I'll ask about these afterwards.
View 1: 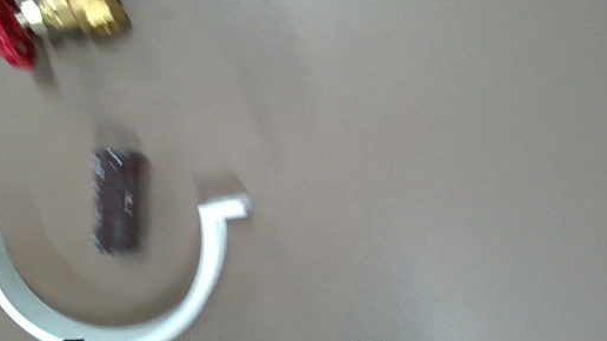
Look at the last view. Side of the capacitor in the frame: left.
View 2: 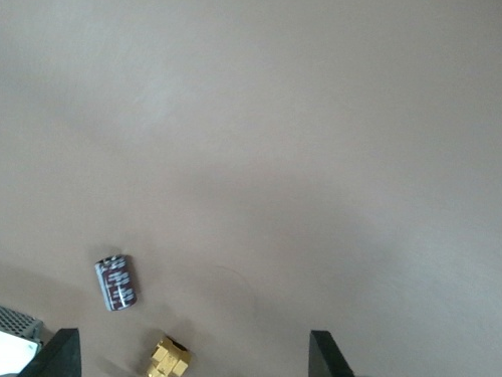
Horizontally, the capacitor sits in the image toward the left.
